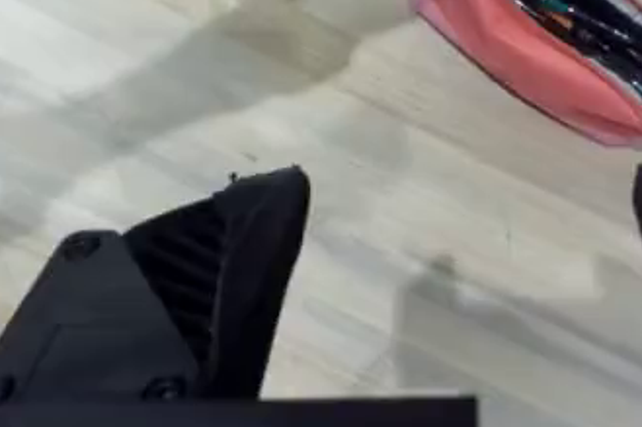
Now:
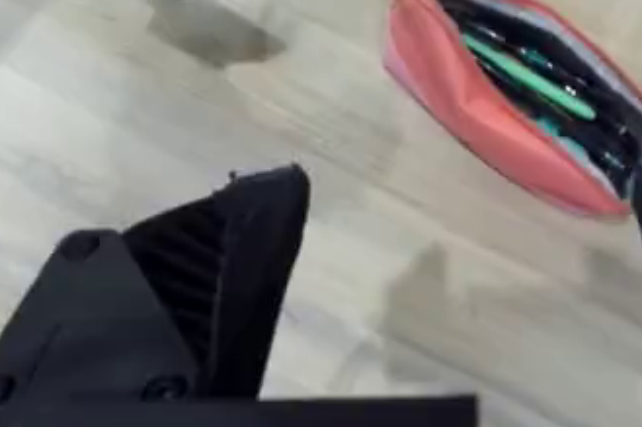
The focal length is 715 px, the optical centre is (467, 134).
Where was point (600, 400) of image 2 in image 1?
[634, 322]
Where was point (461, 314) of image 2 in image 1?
[496, 243]
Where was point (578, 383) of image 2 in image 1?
[613, 306]
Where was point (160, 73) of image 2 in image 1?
[199, 19]
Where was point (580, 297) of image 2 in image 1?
[612, 224]
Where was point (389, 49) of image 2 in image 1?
out of view
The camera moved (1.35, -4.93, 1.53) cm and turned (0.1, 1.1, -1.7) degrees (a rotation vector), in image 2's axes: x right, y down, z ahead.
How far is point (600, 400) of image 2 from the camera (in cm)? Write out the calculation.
Match in image 1: (634, 322)
Lens distortion: small
With the camera's turn undone = (634, 322) rotated by (-0.1, -1.1, 1.7) degrees = (614, 327)
Disparity in y = 327 - 400 = -73 px
Pixels from centre = 327 - 134 = 193 px
Depth = (focal length · move down - pixels from centre · move ahead) / disparity = (715 · (-4.93) - 193 · 1.53) / (-73) = (-3524.95 - 295.29) / (-73) = -3820.24 / (-73) = 52.3 cm
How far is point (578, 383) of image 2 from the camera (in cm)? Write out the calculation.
Match in image 1: (613, 306)
Lens distortion: small
With the camera's turn undone = (613, 306) rotated by (-0.1, -1.1, 1.7) degrees = (594, 311)
Disparity in y = 311 - 383 = -72 px
Pixels from centre = 311 - 134 = 177 px
Depth = (focal length · move down - pixels from centre · move ahead) / disparity = (715 · (-4.93) - 177 · 1.53) / (-72) = (-3524.95 - 270.81) / (-72) = -3795.76 / (-72) = 52.7 cm
